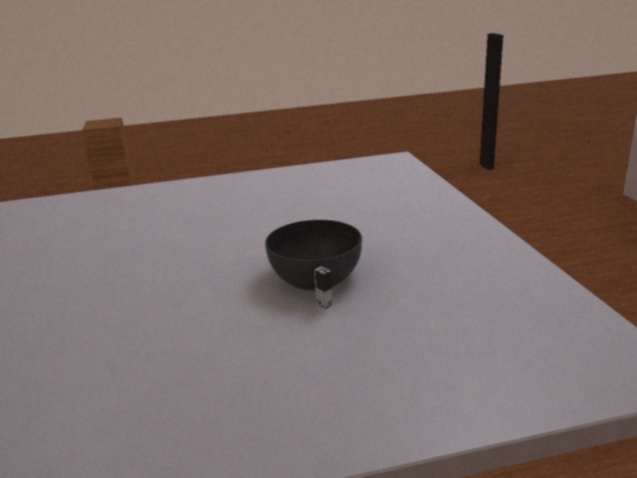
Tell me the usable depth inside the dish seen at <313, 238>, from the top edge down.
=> around 5.3cm
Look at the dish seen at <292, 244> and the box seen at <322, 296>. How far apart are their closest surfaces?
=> around 0.6cm
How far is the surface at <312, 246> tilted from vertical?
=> around 31°
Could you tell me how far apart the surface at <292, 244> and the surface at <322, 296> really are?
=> around 14.0cm
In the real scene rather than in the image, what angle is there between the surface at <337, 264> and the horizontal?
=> around 85°
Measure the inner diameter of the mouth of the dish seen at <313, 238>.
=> around 12.3cm
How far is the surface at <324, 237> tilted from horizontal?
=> around 72°
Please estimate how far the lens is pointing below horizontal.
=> around 25°
